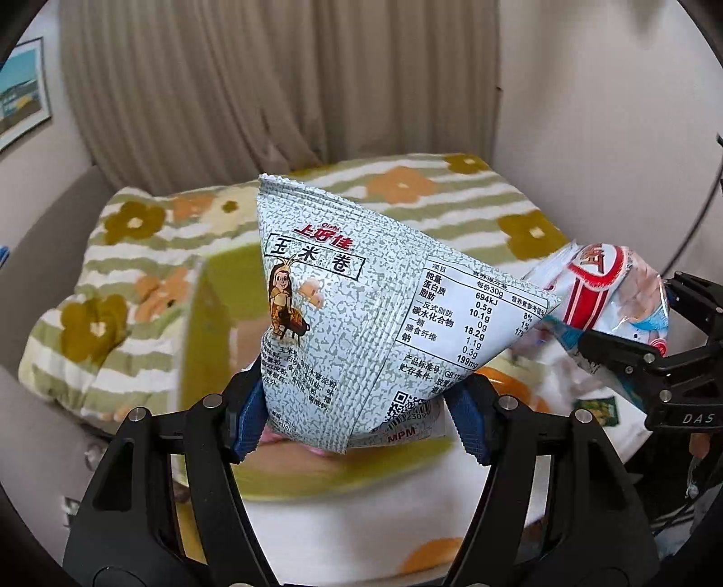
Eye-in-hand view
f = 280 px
In terms of distance to the camera, which is greater: point (347, 143) or the grey speckled corn-roll snack bag at (361, 316)? Answer in a sentence.
Answer:
The more distant is point (347, 143).
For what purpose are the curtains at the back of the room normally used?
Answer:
Curtains are normally used to cover a window, blocking light and providing privacy.
Work out whether the point at (601, 289) or the yellow-green box at (216, 324) is the more distant one. Answer in a sentence.
Answer:
The more distant is the yellow-green box.
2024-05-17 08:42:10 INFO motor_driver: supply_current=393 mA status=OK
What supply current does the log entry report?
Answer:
393 mA
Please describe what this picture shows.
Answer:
A black gripper holds a speckled snack bag above a yellow-green container, with a second gripper holding another packet at the right and a striped, floral-patterned fabric and beige curtains behind.
